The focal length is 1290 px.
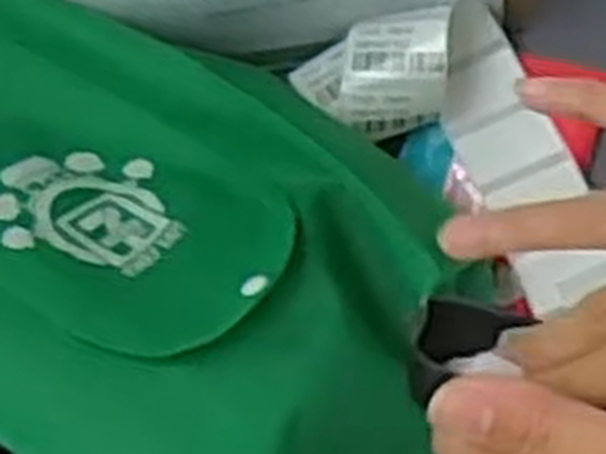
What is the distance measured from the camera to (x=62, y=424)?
0.51 meters

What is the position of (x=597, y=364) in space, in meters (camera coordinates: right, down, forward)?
(0.089, 0.042, 0.387)

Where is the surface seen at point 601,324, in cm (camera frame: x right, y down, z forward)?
(9.1, 3.0, 39.2)

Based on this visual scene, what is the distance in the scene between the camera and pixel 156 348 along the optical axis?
524mm

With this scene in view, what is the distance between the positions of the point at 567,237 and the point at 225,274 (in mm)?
195

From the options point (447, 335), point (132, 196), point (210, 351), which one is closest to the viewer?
point (447, 335)

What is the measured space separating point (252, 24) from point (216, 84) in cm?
9.5

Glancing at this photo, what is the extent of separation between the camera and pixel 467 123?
66.4 cm

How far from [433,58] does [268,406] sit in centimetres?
19.8

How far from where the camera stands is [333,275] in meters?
0.56

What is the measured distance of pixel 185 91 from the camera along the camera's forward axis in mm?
586

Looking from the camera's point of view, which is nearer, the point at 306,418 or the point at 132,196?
the point at 306,418

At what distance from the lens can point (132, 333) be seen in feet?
1.74

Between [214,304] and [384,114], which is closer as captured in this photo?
[214,304]

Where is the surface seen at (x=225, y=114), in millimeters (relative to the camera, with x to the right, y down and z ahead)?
(-34, -50, 579)

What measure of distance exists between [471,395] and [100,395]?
18.9 cm

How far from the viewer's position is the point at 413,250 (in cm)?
56.7

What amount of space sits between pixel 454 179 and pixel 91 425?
0.24 m

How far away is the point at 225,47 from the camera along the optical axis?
2.271 feet

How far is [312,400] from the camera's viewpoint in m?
0.54

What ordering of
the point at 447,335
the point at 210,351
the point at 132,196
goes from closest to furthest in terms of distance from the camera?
1. the point at 447,335
2. the point at 210,351
3. the point at 132,196

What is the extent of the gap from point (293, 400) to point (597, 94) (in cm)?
19.4

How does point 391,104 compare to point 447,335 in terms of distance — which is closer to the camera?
point 447,335
